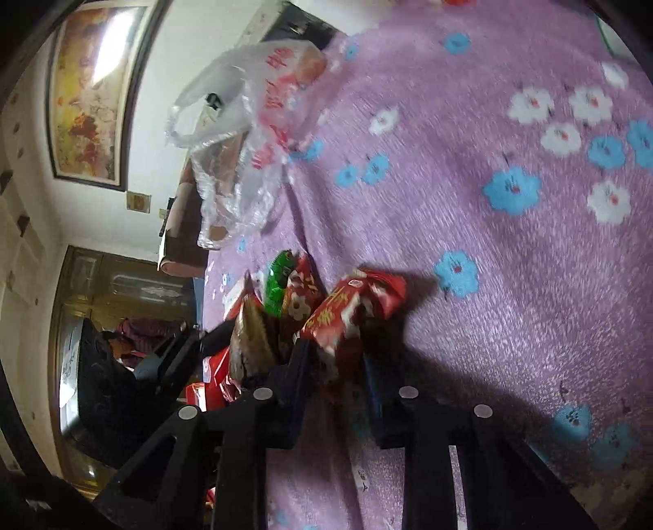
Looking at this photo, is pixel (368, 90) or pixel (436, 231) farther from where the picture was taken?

pixel (368, 90)

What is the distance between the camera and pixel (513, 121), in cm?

7.7

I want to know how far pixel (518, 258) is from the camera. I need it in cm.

7.7

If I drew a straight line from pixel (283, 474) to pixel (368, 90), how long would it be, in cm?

34.9

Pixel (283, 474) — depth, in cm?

18.1

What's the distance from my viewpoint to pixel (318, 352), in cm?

11.2

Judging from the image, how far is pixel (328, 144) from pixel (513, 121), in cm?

15.8

